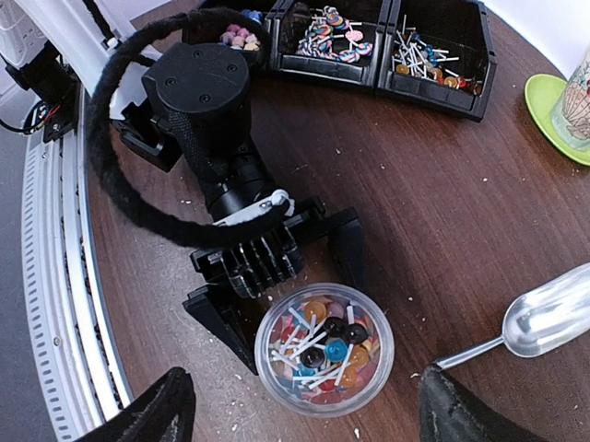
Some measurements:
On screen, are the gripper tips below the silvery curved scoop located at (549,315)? Yes.
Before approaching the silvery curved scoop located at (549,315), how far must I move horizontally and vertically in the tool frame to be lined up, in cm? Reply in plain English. Move the gripper 21.5 centimetres to the right and 7.1 centimetres down.
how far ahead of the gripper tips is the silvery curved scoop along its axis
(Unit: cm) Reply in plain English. The silvery curved scoop: 8.9 centimetres.
